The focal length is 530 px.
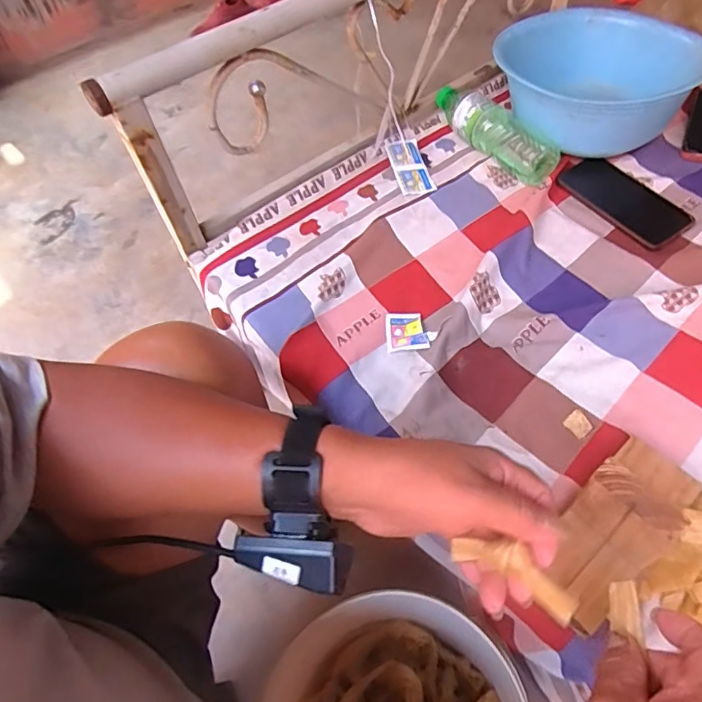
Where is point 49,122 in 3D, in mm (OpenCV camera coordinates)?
(-745, -571, 1369)

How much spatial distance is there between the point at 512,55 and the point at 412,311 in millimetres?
403

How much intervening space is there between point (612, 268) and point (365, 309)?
0.29 meters

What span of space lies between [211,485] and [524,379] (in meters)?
0.33

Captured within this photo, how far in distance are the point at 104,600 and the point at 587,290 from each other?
1.749 ft

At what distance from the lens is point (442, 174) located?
2.364 ft

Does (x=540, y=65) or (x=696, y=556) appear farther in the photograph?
(x=540, y=65)

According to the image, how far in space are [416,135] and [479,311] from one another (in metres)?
0.32

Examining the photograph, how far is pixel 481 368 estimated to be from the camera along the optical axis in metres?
0.54

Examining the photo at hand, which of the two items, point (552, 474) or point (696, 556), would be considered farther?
point (552, 474)

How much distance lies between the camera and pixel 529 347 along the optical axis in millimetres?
547

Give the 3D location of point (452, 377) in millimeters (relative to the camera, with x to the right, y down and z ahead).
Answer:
(105, 27, 538)

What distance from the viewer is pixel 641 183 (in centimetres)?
66.3

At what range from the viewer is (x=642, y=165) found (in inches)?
26.58

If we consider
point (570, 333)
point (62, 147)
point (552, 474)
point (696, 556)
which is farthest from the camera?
point (62, 147)

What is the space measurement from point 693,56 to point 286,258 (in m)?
0.57

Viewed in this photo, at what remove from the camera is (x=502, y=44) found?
2.302ft

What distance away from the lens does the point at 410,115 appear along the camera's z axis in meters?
0.78

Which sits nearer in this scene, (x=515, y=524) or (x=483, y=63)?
(x=515, y=524)

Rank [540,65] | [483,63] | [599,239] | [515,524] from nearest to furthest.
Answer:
[515,524] < [599,239] < [540,65] < [483,63]

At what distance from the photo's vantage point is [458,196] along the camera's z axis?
697 mm

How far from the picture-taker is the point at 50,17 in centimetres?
138.1

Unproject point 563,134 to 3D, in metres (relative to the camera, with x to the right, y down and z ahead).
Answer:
(0.272, -0.276, 0.653)
